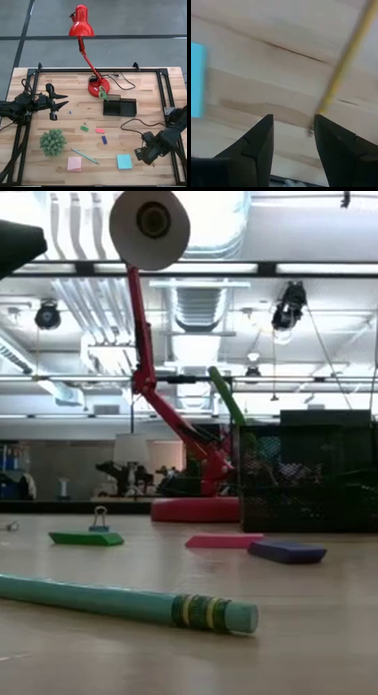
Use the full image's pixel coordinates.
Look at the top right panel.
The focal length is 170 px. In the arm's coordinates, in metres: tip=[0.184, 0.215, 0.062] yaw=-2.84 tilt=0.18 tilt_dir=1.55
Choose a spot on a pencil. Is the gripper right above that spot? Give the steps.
Pencil: at (348, 56)
Where the gripper would land: (296, 75)
Offset right in the picture: about 0.047 m
Offset up in the picture: about 0.021 m
Picture right, in the arm's axes = (cos(yaw), sin(yaw)) = (cos(-2.84), sin(-2.84)) = (-0.955, -0.297)
Picture up, in the arm's axes = (-sin(yaw), cos(yaw)) = (0.297, -0.955)
Move = offset right * picture right + offset up * picture up = 0.047 * (-0.955, -0.297) + 0.021 * (0.297, -0.955) = (-0.039, -0.034) m
New position = tip + move = (0.184, 0.215) + (-0.039, -0.034) = (0.145, 0.181) m
Length of the move = sqrt((-0.039)^2 + (-0.034)^2) = 0.052 m
Lined up (within 0.02 m)? 0.052 >= 0.02, so no
